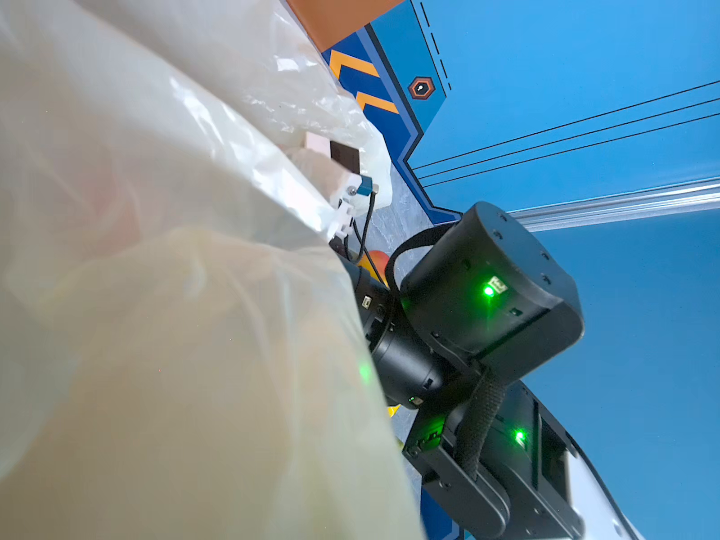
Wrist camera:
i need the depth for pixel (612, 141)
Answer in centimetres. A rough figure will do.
approximately 59 centimeters
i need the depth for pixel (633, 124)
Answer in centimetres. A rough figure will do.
approximately 56 centimeters
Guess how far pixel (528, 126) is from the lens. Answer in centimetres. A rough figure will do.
approximately 59 centimeters
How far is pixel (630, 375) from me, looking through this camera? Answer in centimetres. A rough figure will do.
approximately 63 centimeters
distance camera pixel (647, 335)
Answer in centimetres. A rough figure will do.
approximately 64 centimeters
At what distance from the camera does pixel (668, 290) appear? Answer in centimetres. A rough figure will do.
approximately 65 centimeters
